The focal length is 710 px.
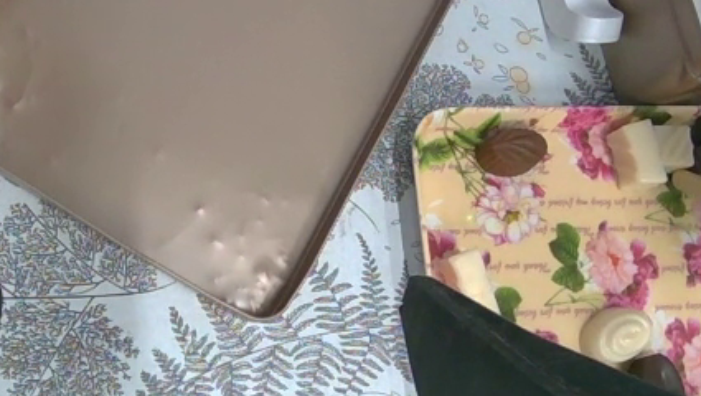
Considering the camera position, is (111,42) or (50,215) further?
(111,42)

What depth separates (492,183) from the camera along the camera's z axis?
1.317ft

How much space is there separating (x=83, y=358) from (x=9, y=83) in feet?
0.451

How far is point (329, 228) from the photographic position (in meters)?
0.359

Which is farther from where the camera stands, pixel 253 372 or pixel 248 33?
pixel 248 33

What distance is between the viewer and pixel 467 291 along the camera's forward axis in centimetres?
36.0

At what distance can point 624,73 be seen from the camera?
0.439 metres

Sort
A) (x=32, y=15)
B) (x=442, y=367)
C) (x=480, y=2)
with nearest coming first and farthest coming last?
(x=442, y=367) → (x=32, y=15) → (x=480, y=2)

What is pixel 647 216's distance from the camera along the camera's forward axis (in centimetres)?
43.1

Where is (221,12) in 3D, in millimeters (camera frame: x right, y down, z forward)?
(-68, -98, 368)

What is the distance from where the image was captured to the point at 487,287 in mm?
364

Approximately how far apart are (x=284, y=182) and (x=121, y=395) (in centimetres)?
13.1

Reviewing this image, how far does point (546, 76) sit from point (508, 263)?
11.5cm

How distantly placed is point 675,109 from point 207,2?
27.1 centimetres

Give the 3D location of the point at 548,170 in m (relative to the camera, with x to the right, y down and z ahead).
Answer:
(0.105, -0.015, 0.416)

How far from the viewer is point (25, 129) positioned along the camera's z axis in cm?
31.9

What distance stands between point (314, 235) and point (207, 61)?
0.343ft

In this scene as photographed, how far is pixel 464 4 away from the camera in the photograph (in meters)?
0.424

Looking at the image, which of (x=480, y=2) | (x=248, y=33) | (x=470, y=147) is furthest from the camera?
(x=480, y=2)

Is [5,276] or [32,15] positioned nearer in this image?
[5,276]

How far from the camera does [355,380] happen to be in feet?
1.160

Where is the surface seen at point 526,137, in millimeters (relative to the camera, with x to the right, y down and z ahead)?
(91, -32, 399)

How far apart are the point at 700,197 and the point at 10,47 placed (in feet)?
1.277
